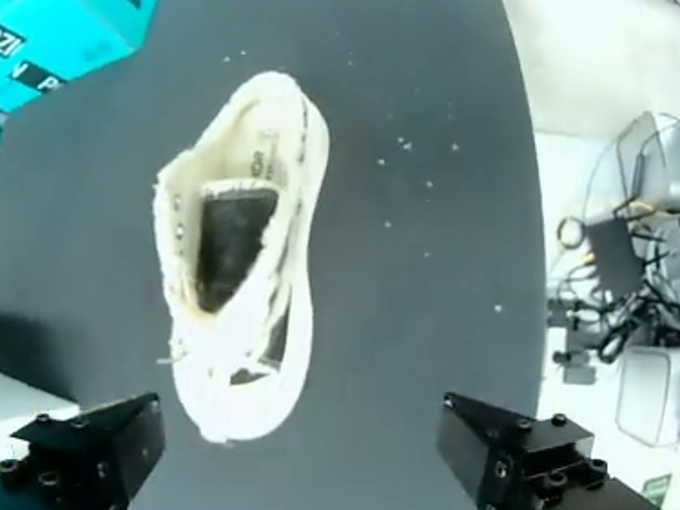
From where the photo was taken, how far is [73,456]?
0.055 metres

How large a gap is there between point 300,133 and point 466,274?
153 millimetres

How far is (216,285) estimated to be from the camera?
224 mm

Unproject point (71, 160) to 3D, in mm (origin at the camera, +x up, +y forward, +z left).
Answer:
(111, 347, 299)

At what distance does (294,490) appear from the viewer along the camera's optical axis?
25.6cm

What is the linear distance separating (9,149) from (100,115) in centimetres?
20.5

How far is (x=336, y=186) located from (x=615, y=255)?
87.7 cm

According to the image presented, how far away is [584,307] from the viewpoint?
0.795m

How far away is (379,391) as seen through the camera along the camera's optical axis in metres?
0.260

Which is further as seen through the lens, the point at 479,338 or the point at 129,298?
the point at 129,298

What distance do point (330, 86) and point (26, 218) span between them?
387mm

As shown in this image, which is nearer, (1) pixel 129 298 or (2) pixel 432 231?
(2) pixel 432 231

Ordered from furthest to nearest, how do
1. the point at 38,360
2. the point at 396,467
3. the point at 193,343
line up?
the point at 38,360
the point at 396,467
the point at 193,343

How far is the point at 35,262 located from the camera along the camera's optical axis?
33.6 cm

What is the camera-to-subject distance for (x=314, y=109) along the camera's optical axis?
26.8cm

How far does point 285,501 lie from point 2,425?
24.9 cm

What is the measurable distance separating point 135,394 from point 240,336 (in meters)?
0.172

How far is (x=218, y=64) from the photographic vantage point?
328mm

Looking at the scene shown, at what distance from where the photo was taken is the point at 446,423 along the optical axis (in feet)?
0.322

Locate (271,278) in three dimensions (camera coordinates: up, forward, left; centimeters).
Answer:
(-1.2, 19.9, 3.6)

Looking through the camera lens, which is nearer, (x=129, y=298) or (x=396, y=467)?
(x=396, y=467)

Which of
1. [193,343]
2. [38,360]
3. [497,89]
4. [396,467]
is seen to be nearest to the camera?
[193,343]

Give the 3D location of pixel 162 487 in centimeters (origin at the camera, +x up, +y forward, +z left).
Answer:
(-20.9, 27.2, 15.5)
